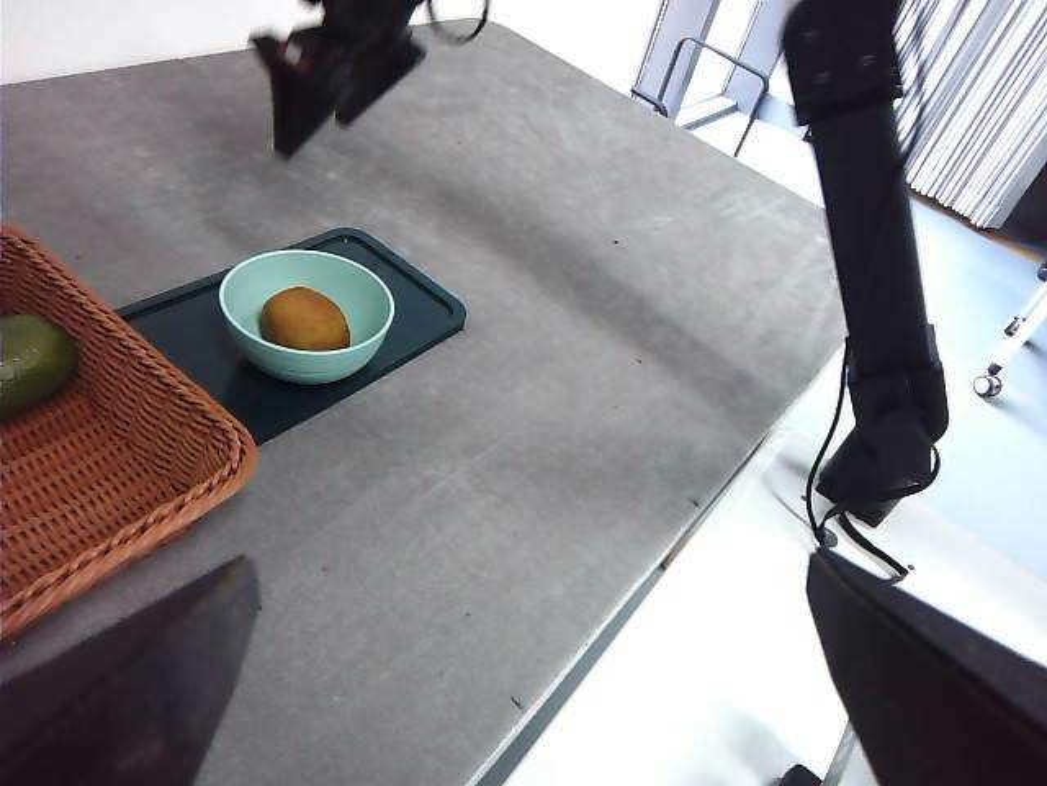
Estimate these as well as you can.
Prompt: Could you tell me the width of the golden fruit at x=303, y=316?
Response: To fit around the golden fruit at x=303, y=316, the fingers should spread 0.061m.

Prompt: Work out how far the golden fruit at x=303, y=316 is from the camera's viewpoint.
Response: The depth of the golden fruit at x=303, y=316 is 0.543m.

